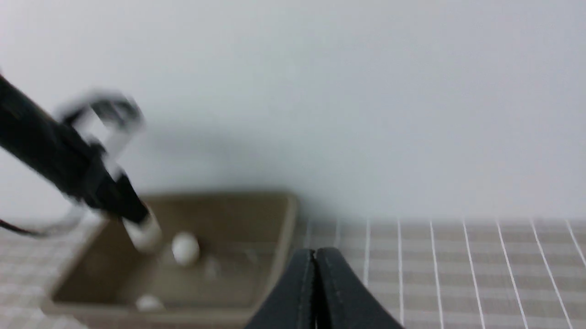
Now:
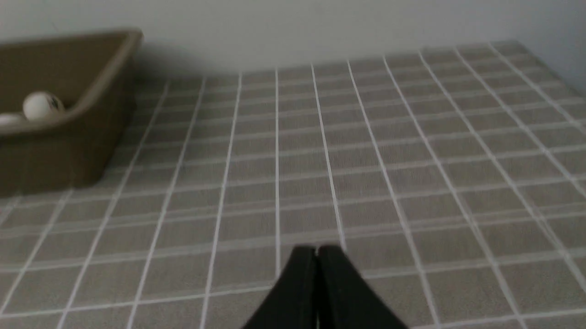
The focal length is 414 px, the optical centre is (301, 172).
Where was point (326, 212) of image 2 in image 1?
out of view
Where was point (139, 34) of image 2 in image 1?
[296, 198]
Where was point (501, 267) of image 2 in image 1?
out of view
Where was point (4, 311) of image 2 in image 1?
out of view
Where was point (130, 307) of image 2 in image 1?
out of view
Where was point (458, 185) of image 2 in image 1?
out of view
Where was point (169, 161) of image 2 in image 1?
hidden
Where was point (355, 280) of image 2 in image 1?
on the gripper
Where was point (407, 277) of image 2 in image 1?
out of view
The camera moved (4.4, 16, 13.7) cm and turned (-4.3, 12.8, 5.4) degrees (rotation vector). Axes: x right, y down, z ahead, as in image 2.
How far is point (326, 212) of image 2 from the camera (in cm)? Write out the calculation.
In image 1: out of view, so can't triangulate
Estimated depth: about 34.3 cm
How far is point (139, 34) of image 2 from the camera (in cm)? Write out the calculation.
In image 1: (296, 198)
Lens distortion: small
With the camera's turn undone = (296, 198) rotated by (4.3, -12.8, -5.4) degrees = (203, 172)
Disparity in y = 172 - 34 = 138 px
Pixels from centre = 172 - 172 = 0 px
Depth = (focal length * move down - pixels from centre * move ahead) / disparity = (414 * 16 - 0 * 13.7) / 138 = (6624 - 0) / 138 = 6624 / 138 = 48.0 cm
